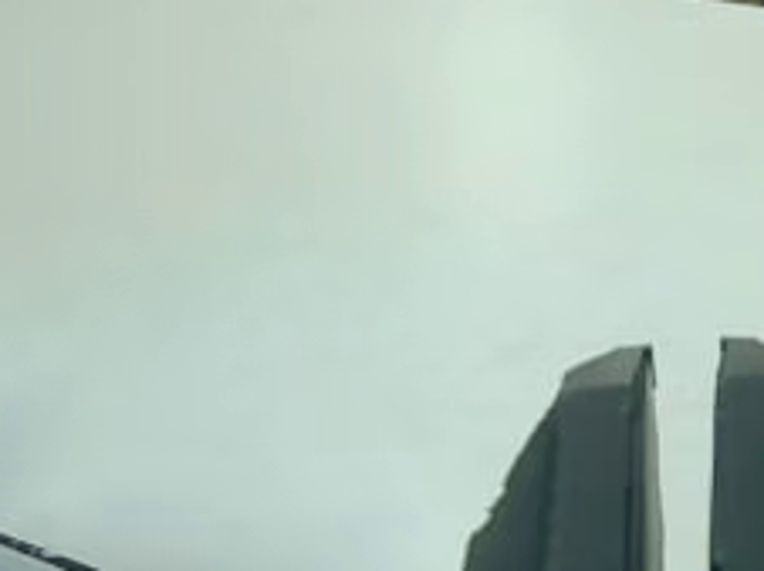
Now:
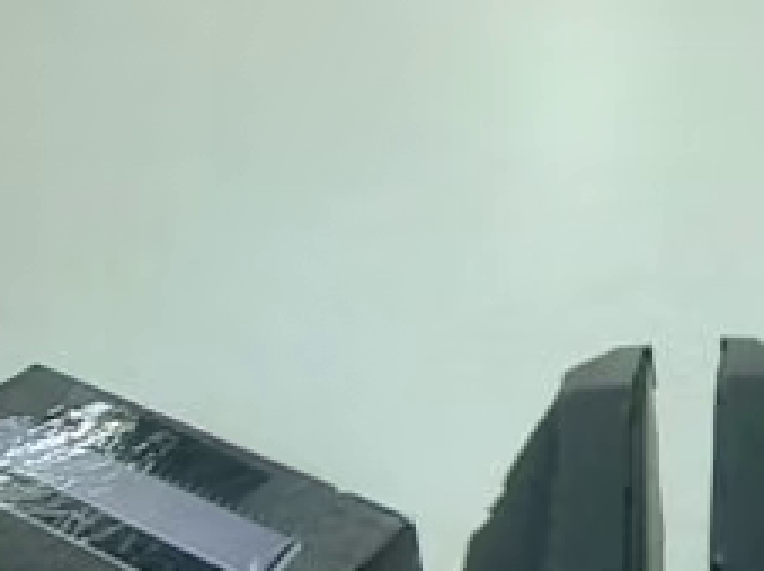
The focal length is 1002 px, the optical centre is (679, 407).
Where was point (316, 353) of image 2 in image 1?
[241, 433]
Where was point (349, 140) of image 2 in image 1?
[269, 197]
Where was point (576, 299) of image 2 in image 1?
[505, 359]
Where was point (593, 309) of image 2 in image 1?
[522, 369]
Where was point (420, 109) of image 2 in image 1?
[341, 160]
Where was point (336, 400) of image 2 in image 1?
[264, 484]
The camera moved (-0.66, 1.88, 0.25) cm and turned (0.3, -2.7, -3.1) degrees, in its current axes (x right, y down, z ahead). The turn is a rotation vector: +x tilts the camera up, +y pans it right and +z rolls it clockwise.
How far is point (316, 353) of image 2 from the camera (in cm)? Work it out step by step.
Same point in image 1: (241, 433)
Lens distortion: small
Without the rotation = (241, 433) rotated by (-0.3, 2.7, 3.1) degrees = (295, 416)
Shift in y = 416 - 353 = 63 px
Pixels from centre = 416 - 407 = 9 px
Depth = (focal length × move down - pixels from centre × move ahead) / shift = (1002 × 1.88 - 9 × 0.25) / 63 = (1883.76 - 2.25) / 63 = 1881.51 / 63 = 29.9 cm
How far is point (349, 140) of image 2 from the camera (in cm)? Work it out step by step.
Same point in image 1: (269, 197)
Lens distortion: small
Without the rotation = (269, 197) rotated by (-0.3, 2.7, 3.1) degrees = (335, 186)
Shift in y = 186 - 140 = 46 px
Pixels from centre = 186 - 407 = -221 px
Depth = (focal length × move down - pixels from centre × move ahead) / shift = (1002 × 1.88 - (-221) × 0.25) / 46 = (1883.76 - (-55.25)) / 46 = 1939.01 / 46 = 42.2 cm
